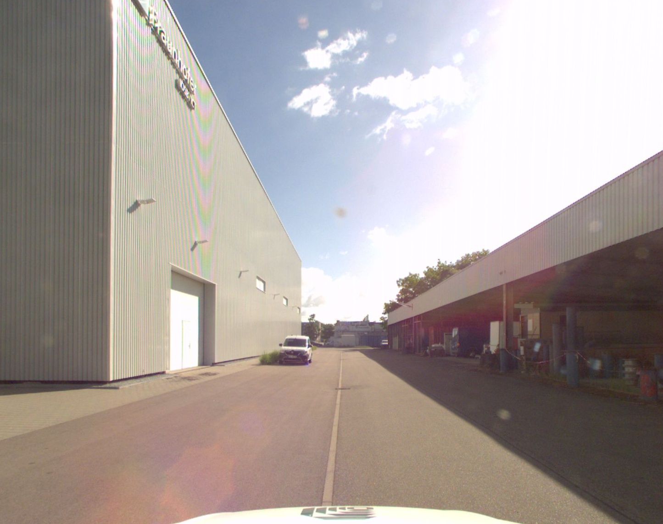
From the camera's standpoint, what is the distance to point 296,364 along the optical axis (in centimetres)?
2751

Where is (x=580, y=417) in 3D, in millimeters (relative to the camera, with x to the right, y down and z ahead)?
(4547, 2797, 7781)

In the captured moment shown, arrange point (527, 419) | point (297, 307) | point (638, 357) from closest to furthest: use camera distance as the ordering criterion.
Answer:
point (527, 419)
point (638, 357)
point (297, 307)

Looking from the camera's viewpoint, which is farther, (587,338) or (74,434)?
(587,338)

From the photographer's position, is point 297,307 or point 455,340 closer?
point 455,340

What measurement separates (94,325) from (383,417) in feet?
30.8

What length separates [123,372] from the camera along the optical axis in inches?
538

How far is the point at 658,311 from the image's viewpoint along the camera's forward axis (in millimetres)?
20827

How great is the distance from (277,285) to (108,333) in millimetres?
33738

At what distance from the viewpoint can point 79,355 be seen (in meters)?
13.0

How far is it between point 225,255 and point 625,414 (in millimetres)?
22300

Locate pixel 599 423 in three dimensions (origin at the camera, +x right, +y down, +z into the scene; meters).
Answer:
(4.53, 2.68, 7.19)

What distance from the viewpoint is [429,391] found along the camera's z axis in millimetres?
12163

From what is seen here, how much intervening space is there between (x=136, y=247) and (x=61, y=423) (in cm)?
873

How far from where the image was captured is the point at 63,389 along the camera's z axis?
12.3m

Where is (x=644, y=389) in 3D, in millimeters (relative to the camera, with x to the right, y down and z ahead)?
(6949, 2800, 9562)

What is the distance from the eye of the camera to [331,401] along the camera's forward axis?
11214 millimetres

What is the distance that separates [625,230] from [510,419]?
7020mm

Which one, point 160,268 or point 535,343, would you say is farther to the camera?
point 535,343

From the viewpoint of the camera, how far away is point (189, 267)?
20.3 m

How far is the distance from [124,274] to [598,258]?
19651 millimetres

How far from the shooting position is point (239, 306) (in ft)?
96.9

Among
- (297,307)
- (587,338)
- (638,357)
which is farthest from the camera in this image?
(297,307)
